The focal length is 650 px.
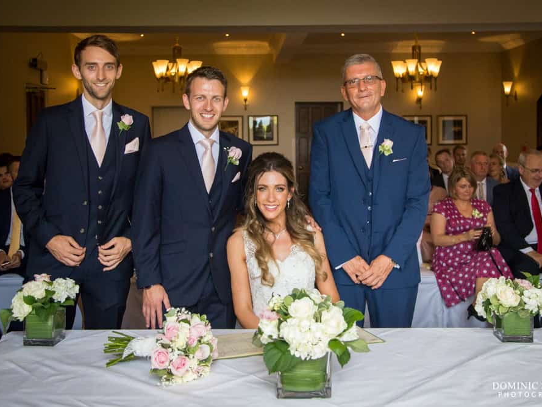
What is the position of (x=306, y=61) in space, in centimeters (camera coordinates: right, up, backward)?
(79, 310, -1409)

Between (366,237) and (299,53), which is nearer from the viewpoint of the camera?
(366,237)

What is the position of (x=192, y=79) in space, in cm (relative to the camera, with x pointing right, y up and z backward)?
(-35, 57, -294)

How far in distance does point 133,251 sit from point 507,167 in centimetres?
700

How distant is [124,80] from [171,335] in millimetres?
12713

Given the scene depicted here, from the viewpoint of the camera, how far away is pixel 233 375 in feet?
6.80

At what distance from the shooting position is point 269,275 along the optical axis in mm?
3102

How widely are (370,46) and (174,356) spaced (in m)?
12.5

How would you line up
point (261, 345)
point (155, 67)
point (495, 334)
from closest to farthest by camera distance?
point (261, 345), point (495, 334), point (155, 67)

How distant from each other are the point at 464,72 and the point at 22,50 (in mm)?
9149

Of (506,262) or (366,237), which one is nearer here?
(366,237)

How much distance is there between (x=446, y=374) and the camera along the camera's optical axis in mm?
2050

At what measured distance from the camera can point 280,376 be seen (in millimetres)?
1876

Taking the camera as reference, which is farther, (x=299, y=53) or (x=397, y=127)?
(x=299, y=53)

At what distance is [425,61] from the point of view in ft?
37.8

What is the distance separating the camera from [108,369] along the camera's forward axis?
2.15m

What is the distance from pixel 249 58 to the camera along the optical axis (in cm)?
1398

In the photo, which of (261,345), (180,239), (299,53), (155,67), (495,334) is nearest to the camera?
(261,345)

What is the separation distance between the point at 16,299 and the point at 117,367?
530 mm

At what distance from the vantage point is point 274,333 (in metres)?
1.86

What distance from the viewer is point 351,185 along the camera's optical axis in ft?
10.6

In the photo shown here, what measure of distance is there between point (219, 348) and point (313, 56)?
1233cm

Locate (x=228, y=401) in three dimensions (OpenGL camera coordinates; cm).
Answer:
(-12, -57, -188)
